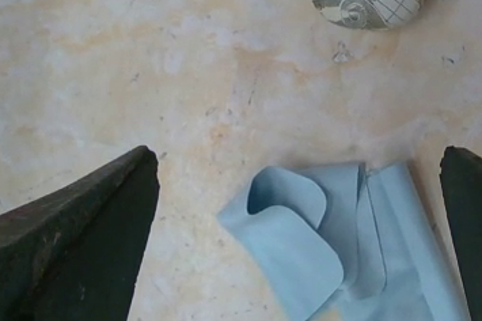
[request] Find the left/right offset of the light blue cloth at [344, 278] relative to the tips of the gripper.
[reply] right 18 mm
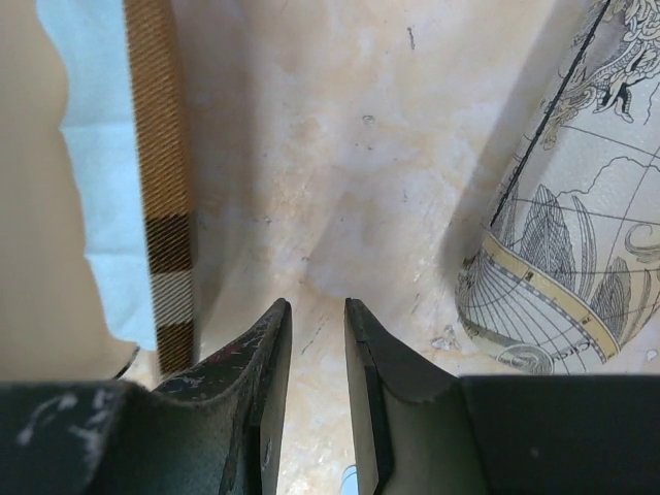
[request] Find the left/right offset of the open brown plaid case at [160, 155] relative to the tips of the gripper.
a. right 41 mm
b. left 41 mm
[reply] b
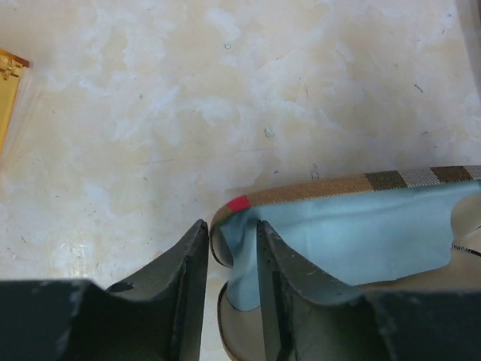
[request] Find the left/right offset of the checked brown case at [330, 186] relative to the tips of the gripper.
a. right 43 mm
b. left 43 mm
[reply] a
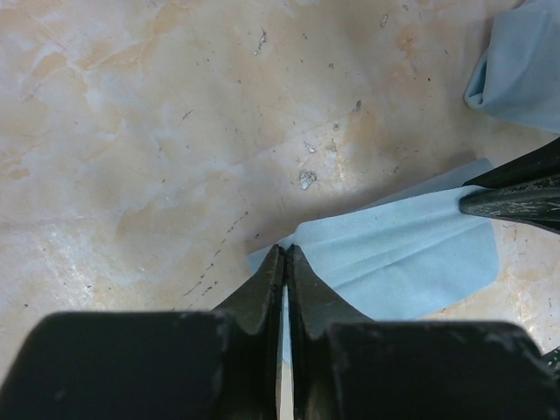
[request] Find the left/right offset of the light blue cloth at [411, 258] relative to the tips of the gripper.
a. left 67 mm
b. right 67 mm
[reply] b
